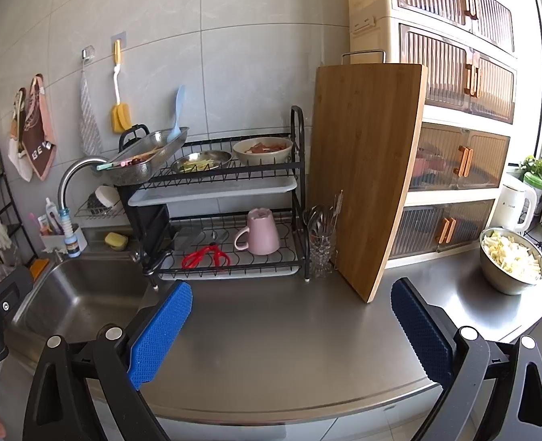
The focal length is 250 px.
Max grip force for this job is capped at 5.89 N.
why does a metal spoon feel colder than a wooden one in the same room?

Metal conducts heat away from your hand faster than wood does.

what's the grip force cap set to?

5.89 N

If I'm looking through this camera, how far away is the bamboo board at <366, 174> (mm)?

458 millimetres

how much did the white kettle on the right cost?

Can't tell the kettle's price from a photo.

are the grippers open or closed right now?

open

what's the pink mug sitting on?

the lower shelf of the black dish rack

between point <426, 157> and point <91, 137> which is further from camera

point <91, 137>

